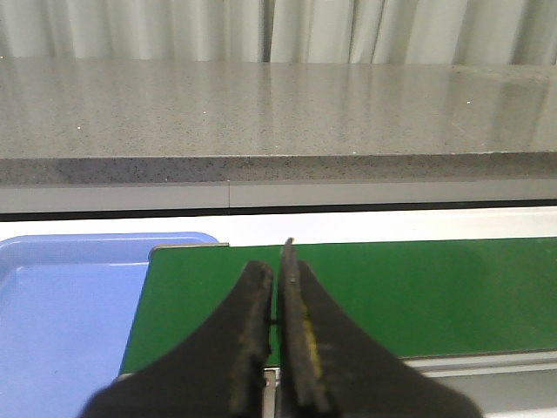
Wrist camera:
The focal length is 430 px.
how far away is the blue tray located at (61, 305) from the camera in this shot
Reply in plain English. Depth: 17.8 inches.
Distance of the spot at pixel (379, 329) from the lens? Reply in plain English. 13.6 inches or so.
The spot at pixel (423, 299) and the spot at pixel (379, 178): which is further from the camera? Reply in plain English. It would be the spot at pixel (379, 178).
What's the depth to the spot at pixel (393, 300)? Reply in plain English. That's 14.7 inches.
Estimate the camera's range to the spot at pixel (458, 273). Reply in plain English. 16.0 inches.
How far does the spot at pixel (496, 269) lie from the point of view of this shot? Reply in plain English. Depth: 16.2 inches.
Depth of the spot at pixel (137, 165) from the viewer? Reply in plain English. The depth is 22.5 inches.
